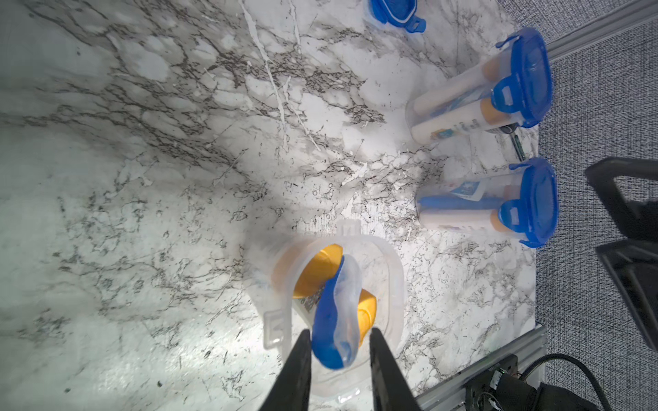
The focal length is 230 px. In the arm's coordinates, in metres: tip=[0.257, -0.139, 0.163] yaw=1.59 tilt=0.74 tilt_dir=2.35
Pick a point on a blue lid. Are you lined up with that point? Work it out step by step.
Blue lid: pixel (528, 95)
Spot straight below the gripper: (336, 339)
Gap right in the image ≈ 0.225 m
Gap up in the image ≈ 0.156 m
Image right, in the arm's axes = (cos(yaw), sin(yaw)) = (cos(1.59), sin(1.59)) = (-0.019, 1.000)
Image up, in the arm's axes = (-sin(yaw), cos(yaw)) = (-1.000, -0.019)
Move = gap right × image right + gap up × image up = 0.225 × (-0.019, 1.000) + 0.156 × (-1.000, -0.019) = (-0.160, 0.222) m
Target = tip + move = (0.257, -0.139) + (-0.160, 0.222) = (0.097, 0.083) m
Distance to move = √((-0.160)² + 0.222²) = 0.274 m
Lined up (within 0.02 m)? 0.274 ≥ 0.02, so no
